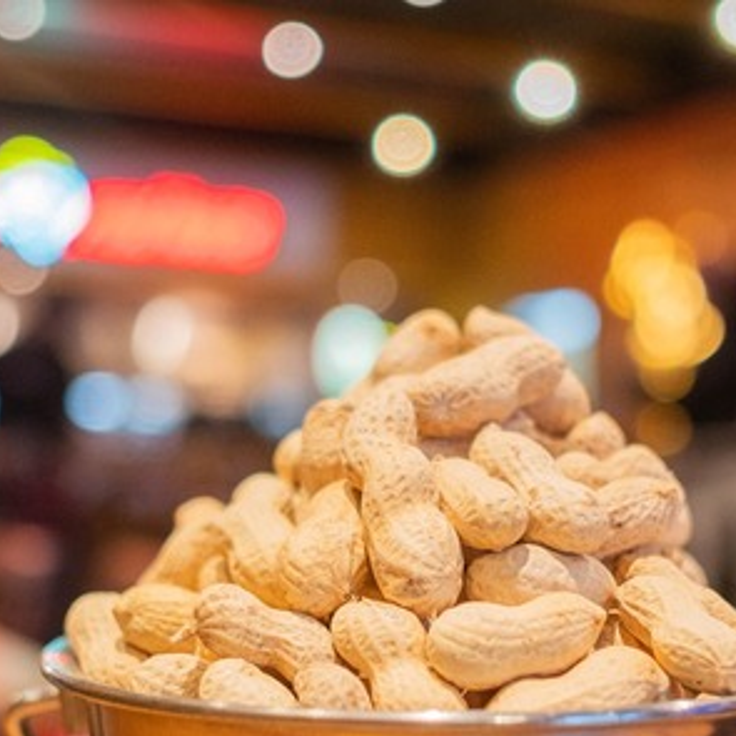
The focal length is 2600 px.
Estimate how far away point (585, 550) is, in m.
0.602
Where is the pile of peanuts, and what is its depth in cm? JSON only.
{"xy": [447, 555], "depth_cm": 58.7}
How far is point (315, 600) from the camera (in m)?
0.591
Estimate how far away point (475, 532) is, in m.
0.592
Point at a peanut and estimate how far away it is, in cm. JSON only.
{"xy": [512, 639], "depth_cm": 56.6}
